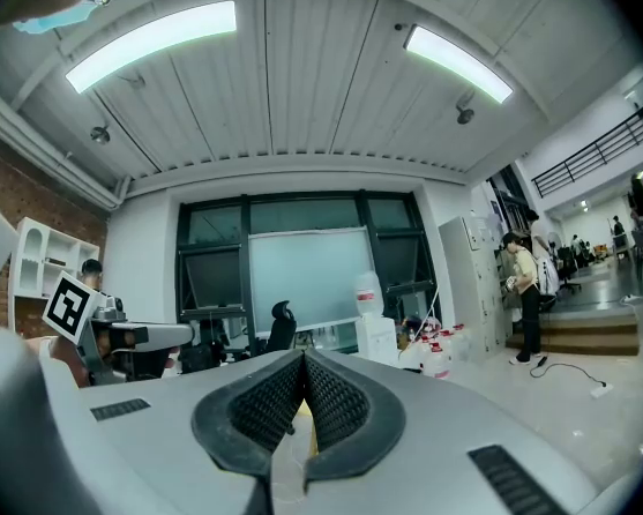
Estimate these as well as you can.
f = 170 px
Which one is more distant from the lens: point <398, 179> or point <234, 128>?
point <398, 179>
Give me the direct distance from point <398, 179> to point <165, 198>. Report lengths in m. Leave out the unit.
3.10
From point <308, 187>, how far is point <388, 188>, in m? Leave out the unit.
1.21
